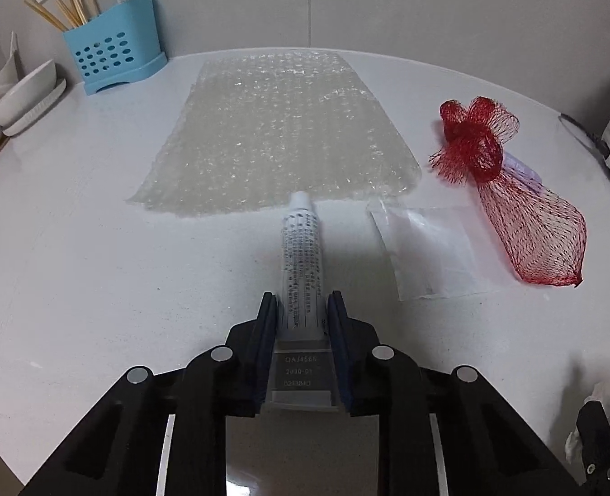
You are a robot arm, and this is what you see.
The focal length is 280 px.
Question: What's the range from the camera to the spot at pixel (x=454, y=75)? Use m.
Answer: 0.293 meters

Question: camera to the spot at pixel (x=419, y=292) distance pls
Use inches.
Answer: 5.3 inches

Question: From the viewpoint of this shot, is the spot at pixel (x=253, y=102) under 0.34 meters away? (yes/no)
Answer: yes

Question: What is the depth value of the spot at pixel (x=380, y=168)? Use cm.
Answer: 18.3 centimeters

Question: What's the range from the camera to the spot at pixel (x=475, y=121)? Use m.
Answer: 0.148 meters

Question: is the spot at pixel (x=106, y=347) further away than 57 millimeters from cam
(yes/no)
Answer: yes

